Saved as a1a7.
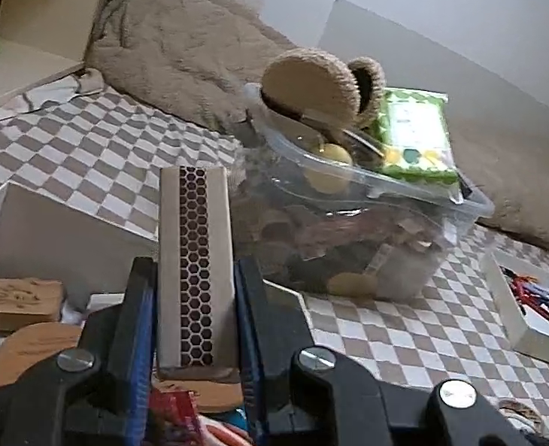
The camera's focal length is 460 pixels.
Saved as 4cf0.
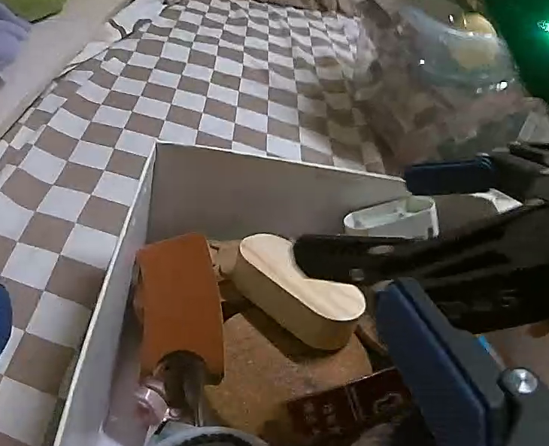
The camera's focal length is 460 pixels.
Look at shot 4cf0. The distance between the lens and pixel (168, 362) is 239 mm.
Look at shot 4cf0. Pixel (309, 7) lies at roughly 879 mm from the camera.
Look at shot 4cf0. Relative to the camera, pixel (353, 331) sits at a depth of 256 mm.
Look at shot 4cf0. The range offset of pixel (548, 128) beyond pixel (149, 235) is 221 mm.
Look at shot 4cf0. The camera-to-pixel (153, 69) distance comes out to 592 mm.
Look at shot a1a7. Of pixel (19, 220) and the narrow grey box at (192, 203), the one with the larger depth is pixel (19, 220).
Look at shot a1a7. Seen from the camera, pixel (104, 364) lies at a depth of 77 mm.
